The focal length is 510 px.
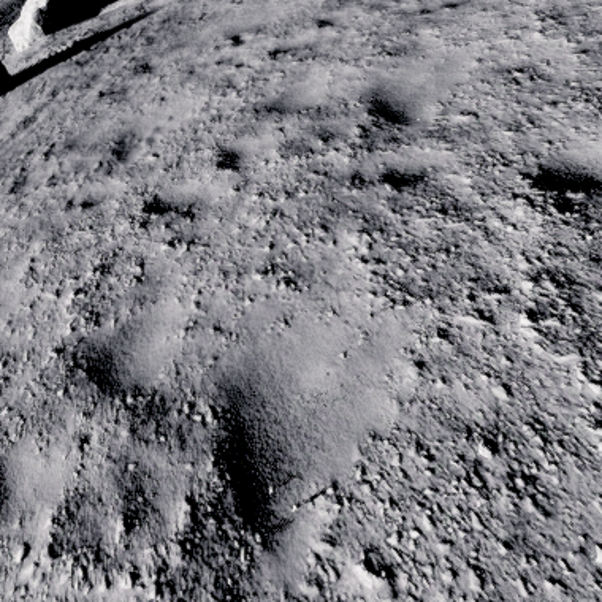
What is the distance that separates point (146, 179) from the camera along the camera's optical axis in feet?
20.8

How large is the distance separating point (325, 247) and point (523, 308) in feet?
5.36

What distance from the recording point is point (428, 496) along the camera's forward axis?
2.75m

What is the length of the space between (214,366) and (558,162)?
10.3 feet

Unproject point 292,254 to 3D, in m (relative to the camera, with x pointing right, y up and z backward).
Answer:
(-0.08, 0.42, -4.37)

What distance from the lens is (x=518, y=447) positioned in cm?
276

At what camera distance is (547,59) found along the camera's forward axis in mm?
5129

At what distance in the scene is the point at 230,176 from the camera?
5.64 meters

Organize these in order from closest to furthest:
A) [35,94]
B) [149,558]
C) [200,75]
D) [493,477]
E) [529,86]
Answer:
[493,477]
[149,558]
[529,86]
[200,75]
[35,94]

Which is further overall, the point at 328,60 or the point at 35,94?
the point at 35,94

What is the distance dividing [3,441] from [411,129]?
4592 mm

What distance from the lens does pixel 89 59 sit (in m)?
13.3

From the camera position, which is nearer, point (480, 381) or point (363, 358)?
point (480, 381)

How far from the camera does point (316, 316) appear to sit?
3.80 m

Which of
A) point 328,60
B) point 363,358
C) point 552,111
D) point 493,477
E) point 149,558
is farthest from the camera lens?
point 328,60

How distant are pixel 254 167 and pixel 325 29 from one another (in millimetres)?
4021

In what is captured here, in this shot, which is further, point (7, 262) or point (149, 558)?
point (7, 262)

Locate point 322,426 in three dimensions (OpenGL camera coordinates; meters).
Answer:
(0.12, -0.74, -3.19)

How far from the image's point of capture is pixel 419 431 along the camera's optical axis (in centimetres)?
298

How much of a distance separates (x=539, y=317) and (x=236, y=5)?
38.9ft

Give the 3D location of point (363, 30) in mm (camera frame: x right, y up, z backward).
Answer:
(960, 4169, -7416)

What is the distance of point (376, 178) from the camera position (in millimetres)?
4732

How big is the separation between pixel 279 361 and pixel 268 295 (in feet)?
2.26
